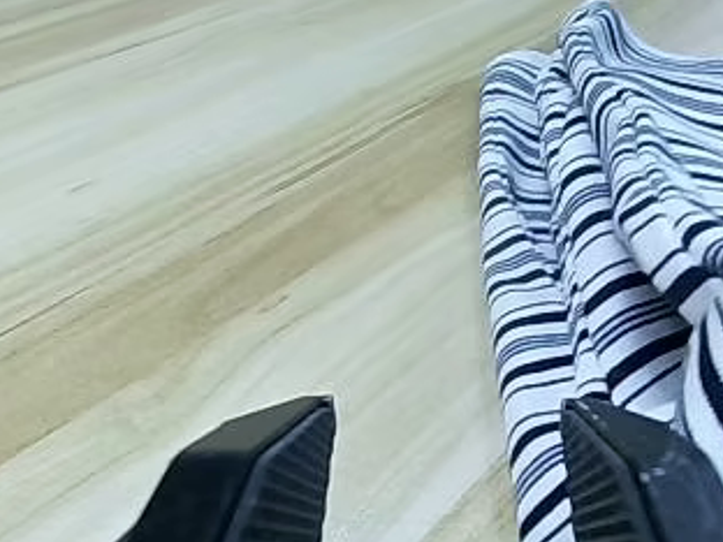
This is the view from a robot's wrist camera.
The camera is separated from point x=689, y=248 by 15.2 cm.
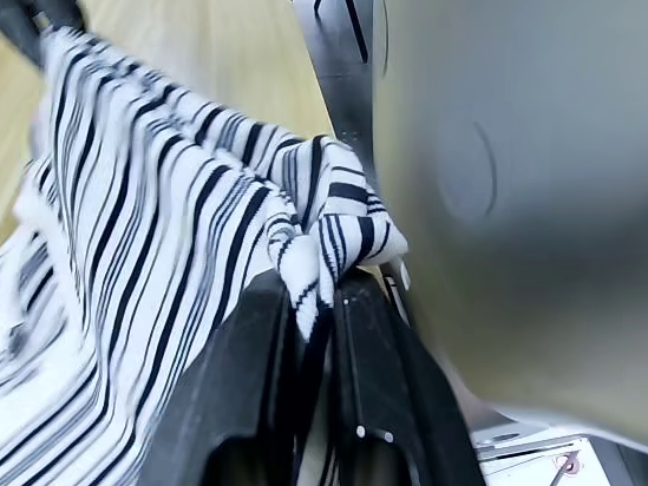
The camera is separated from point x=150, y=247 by 14.6 cm.
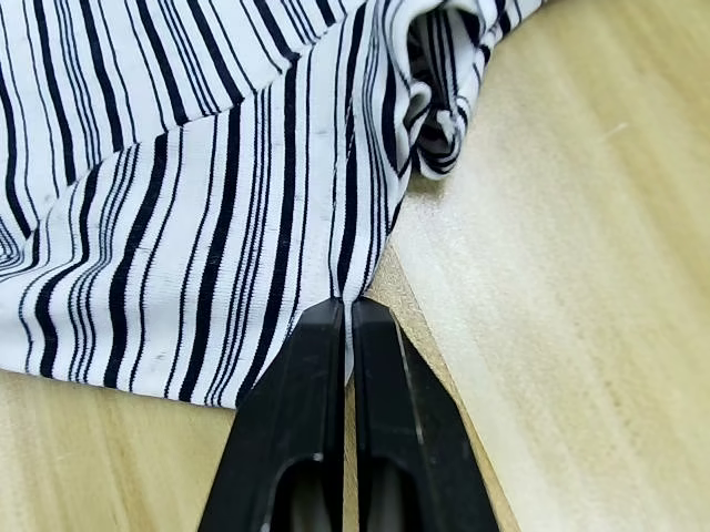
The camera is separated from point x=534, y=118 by 10.5 cm.
